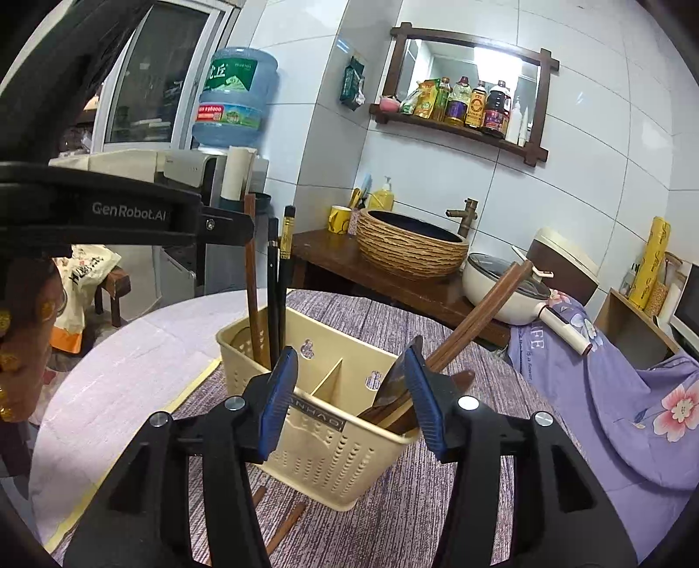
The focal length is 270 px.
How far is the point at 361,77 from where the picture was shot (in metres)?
0.824

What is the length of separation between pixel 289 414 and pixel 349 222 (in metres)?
1.011

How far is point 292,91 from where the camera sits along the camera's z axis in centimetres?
78.6

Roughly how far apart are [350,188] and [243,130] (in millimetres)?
563

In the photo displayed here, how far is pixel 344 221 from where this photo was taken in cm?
109.7

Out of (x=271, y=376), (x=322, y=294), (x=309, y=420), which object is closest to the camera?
(x=271, y=376)

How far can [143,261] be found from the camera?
898mm

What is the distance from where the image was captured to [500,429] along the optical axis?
61 mm

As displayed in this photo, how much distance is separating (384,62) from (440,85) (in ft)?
1.112

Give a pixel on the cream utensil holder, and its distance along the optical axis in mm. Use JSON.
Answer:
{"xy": [314, 454], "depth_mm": 160}

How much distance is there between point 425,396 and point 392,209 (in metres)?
1.133

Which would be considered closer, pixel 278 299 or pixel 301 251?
pixel 278 299

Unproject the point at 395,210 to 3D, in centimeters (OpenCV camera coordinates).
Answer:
(20.1, -31.2, 114.3)

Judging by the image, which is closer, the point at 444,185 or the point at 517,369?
the point at 517,369

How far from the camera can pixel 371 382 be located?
0.657 feet

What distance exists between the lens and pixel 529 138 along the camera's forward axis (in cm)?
76.1

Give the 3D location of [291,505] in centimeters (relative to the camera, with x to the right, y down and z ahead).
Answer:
(-5.4, 20.8, 18.1)

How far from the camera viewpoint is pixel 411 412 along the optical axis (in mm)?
133
